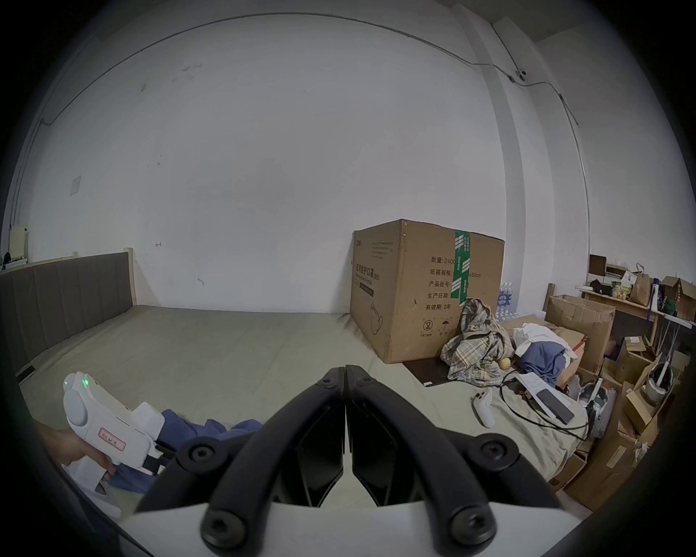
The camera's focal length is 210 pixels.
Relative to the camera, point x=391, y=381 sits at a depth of 58 cm.
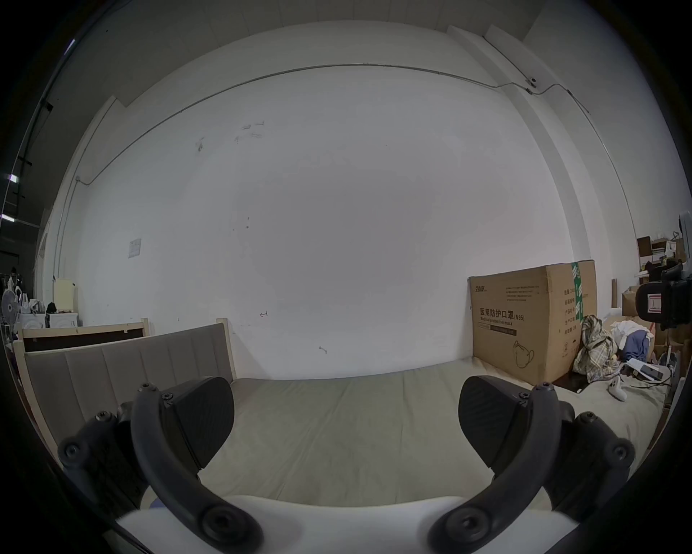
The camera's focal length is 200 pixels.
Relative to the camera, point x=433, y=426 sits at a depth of 52 cm.
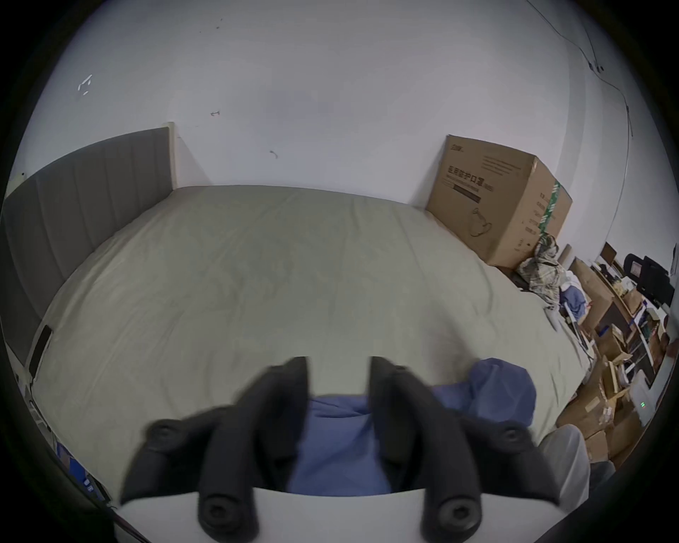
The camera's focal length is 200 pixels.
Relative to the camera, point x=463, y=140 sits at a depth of 78 cm.
